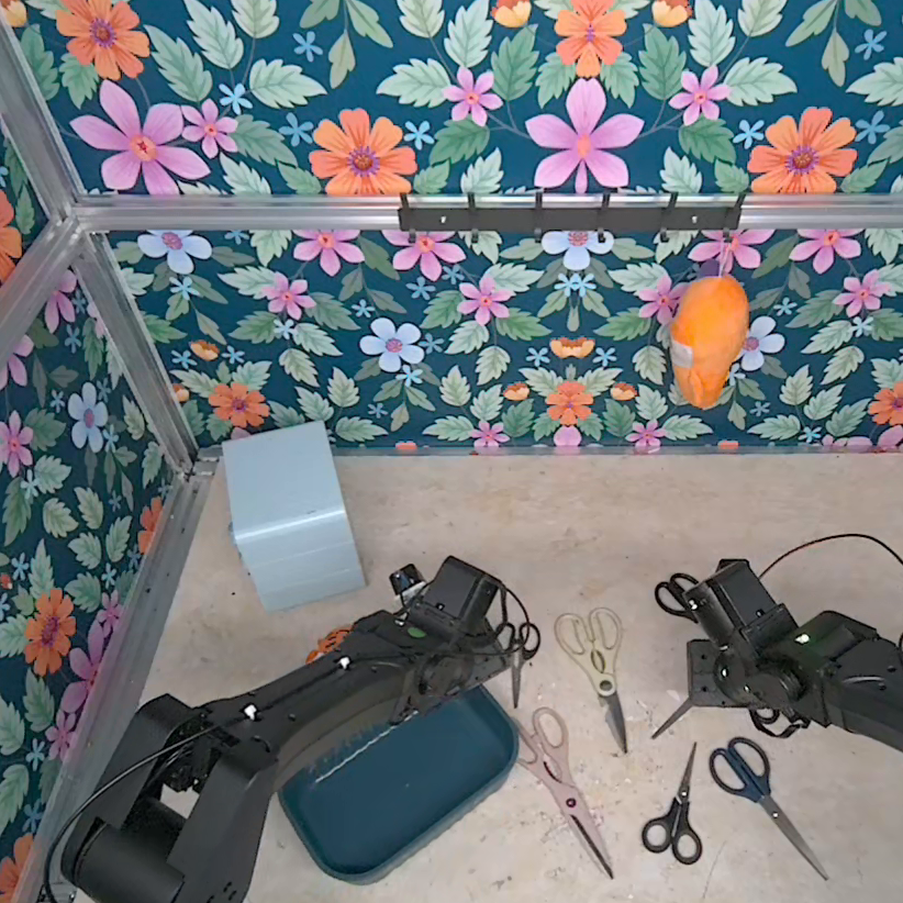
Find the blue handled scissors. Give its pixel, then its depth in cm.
(740, 766), 90.8 cm
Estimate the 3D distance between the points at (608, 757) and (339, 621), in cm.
38.4
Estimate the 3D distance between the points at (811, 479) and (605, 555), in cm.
35.3
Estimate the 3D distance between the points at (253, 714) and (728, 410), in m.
0.90
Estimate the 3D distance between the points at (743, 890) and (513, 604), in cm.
42.6
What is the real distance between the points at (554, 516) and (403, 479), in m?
0.24
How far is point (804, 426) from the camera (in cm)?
123.9
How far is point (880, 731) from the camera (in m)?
0.58
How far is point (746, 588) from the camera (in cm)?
69.2
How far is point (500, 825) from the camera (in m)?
0.88
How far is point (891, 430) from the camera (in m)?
1.24
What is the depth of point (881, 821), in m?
0.89
